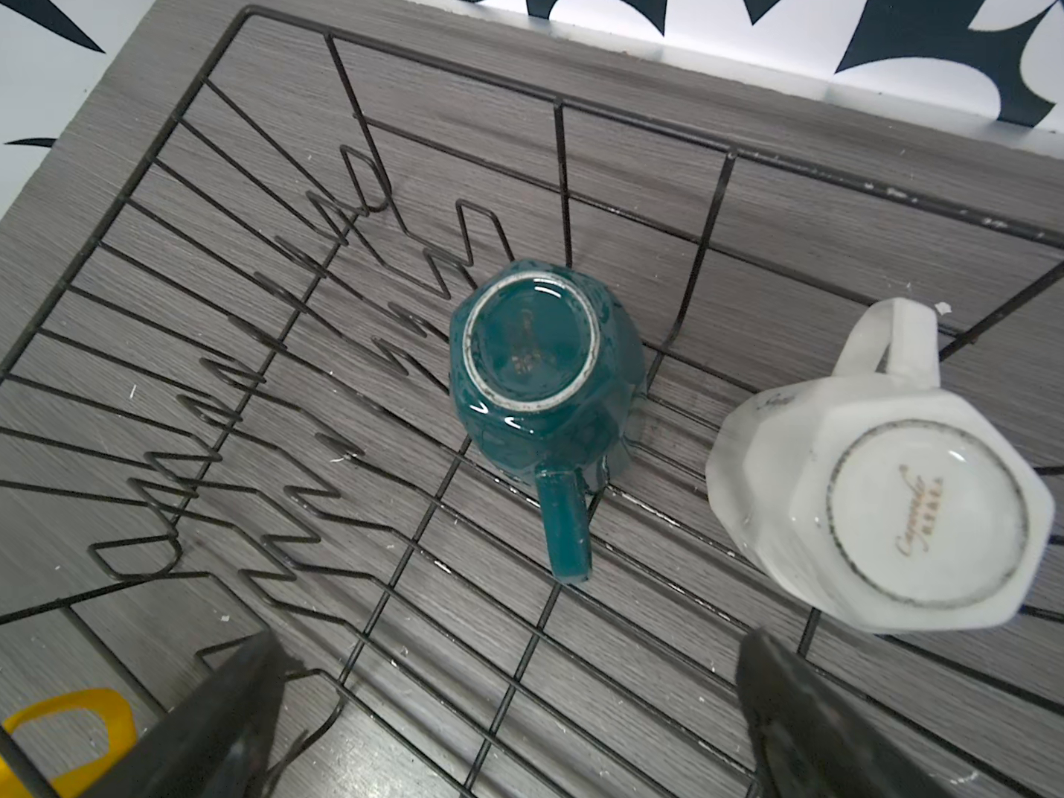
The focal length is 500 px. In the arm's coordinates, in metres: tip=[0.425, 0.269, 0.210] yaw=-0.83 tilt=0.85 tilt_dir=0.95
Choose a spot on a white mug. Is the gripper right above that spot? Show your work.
White mug: at (880, 500)
Where the gripper would land: (590, 599)
Offset right in the picture: about 0.091 m
Offset up in the picture: about 0.030 m
Picture right, in the arm's axes = (cos(yaw), sin(yaw)) = (cos(-0.83), sin(-0.83)) = (0.675, -0.738)
Picture up, in the arm's axes = (-sin(yaw), cos(yaw)) = (0.738, 0.675)
Move = offset right * picture right + offset up * picture up = 0.091 * (0.675, -0.738) + 0.030 * (0.738, 0.675) = (0.084, -0.047) m
Target = tip + move = (0.425, 0.269) + (0.084, -0.047) = (0.509, 0.222) m
Length of the move = sqrt(0.084^2 + (-0.047)^2) = 0.096 m
Lined up (within 0.02 m)? 0.096 >= 0.02, so no
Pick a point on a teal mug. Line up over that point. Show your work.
Teal mug: at (547, 360)
Where the gripper would land: (590, 599)
Offset right in the picture: about 0.001 m
Offset up in the picture: about 0.075 m
Picture right, in the arm's axes = (cos(yaw), sin(yaw)) = (cos(-0.83), sin(-0.83)) = (0.675, -0.738)
Picture up, in the arm's axes = (-sin(yaw), cos(yaw)) = (0.738, 0.675)
Move = offset right * picture right + offset up * picture up = 0.001 * (0.675, -0.738) + 0.075 * (0.738, 0.675) = (0.056, 0.050) m
Target = tip + move = (0.425, 0.269) + (0.056, 0.050) = (0.481, 0.319) m
Length of the move = sqrt(0.056^2 + 0.050^2) = 0.075 m
Lined up already (within 0.02 m)? 0.075 >= 0.02, so no
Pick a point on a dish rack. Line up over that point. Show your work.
Dish rack: at (210, 413)
Where the gripper would land: (590, 599)
Offset right in the picture: about -0.258 m
Offset up in the picture: about 0.112 m
Picture right, in the arm's axes = (cos(yaw), sin(yaw)) = (cos(-0.83), sin(-0.83)) = (0.675, -0.738)
Picture up, in the arm's axes = (-sin(yaw), cos(yaw)) = (0.738, 0.675)
Move = offset right * picture right + offset up * picture up = -0.258 * (0.675, -0.738) + 0.112 * (0.738, 0.675) = (-0.091, 0.266) m
Target = tip + move = (0.425, 0.269) + (-0.091, 0.266) = (0.334, 0.535) m
Length of the move = sqrt((-0.091)^2 + 0.266^2) = 0.281 m
Lined up already (within 0.02 m)? 0.281 >= 0.02, so no
